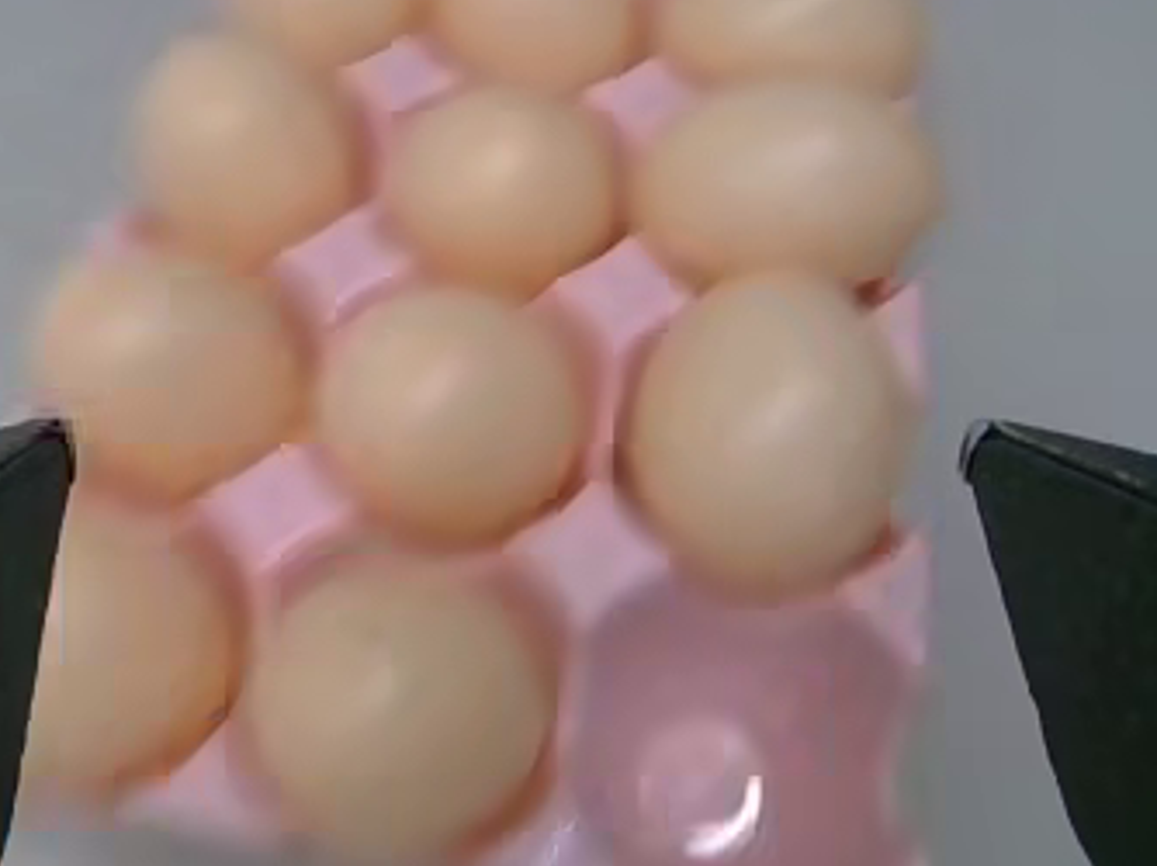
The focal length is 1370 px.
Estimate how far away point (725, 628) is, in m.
0.180
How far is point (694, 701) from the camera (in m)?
0.176
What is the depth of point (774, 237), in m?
0.200
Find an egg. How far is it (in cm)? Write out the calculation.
Pixel: (774, 407)
Edge pixels: (680, 315), (861, 557)
Span in the image = sqrt((861 - 680)**2 + (557 - 315)**2) = 302 px
Physical span ~ 4.1 cm
Distance from the camera = focal length * physical span / span in the image = 1370 * 4.1 / 302 = 18.6 cm
